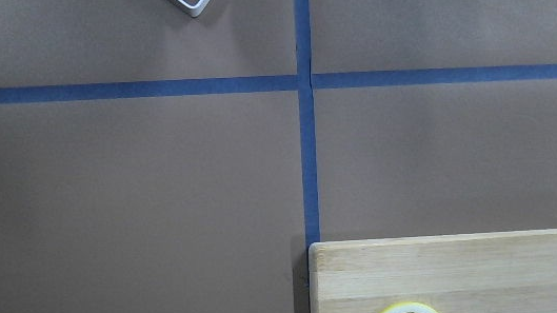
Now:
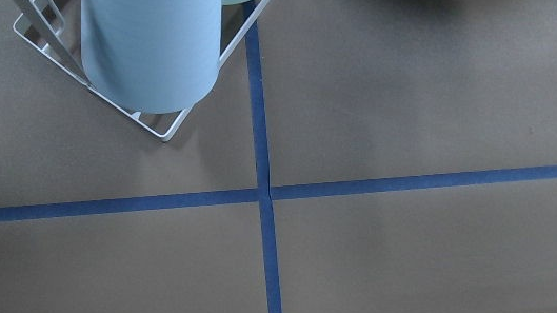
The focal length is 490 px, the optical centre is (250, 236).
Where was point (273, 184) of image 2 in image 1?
[314, 71]
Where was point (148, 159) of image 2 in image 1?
[175, 37]
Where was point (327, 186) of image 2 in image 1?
[375, 75]
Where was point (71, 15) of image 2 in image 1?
out of view
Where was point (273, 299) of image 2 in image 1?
[310, 200]
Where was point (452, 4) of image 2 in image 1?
out of view
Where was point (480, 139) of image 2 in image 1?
[545, 28]
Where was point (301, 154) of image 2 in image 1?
[347, 37]
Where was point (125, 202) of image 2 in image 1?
[149, 86]
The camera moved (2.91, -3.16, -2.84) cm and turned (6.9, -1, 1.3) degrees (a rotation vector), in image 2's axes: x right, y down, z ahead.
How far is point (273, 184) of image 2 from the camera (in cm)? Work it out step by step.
In image 1: (314, 71)
Lens distortion: small
Corrected for the turn = (314, 71) rotated by (-6.9, 1, -1.3) degrees = (318, 133)
Shift in y = 133 - 184 = -51 px
Pixels from centre = 133 - 236 = -103 px
Depth = (focal length * move down - pixels from centre * move ahead) / shift = (490 * (-3.16) - (-103) * (-2.84)) / (-51) = (-1548.4 - 292.52) / (-51) = -1840.92 / (-51) = 36.1 cm
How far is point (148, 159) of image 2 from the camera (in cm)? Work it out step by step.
In image 1: (175, 37)
Lens distortion: small
Corrected for the turn = (175, 37) rotated by (-6.9, 1, -1.3) degrees = (183, 105)
Shift in y = 105 - 159 = -54 px
Pixels from centre = 105 - 236 = -131 px
Depth = (focal length * move down - pixels from centre * move ahead) / shift = (490 * (-3.16) - (-131) * (-2.84)) / (-54) = (-1548.4 - 372.04) / (-54) = -1920.44 / (-54) = 35.6 cm
